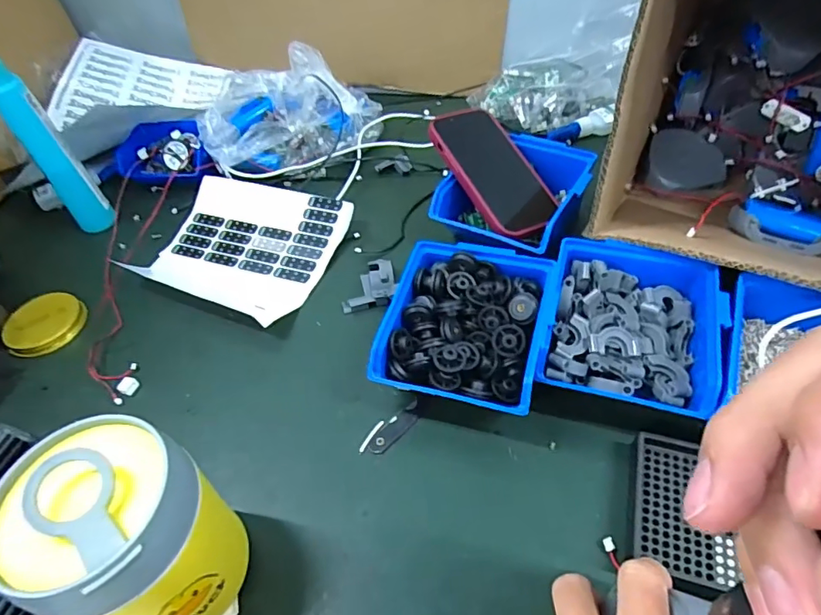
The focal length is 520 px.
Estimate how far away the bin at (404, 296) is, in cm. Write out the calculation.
Edge pixels: (388, 307), (543, 340)
Actual size ≈ 12.5 cm
Apparent size = sqrt((543 - 388)^2 + (340 - 307)^2) = 158 px
Depth = focal length * actual size / apparent size = 520 * 12.5 / 158 = 41.1 cm
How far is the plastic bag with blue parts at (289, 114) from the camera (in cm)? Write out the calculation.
Edge pixels: (222, 167), (364, 92)
Actual size ≈ 18.8 cm
Apparent size = sqrt((364 - 222)^2 + (167 - 92)^2) = 161 px
Depth = focal length * actual size / apparent size = 520 * 18.8 / 161 = 60.7 cm
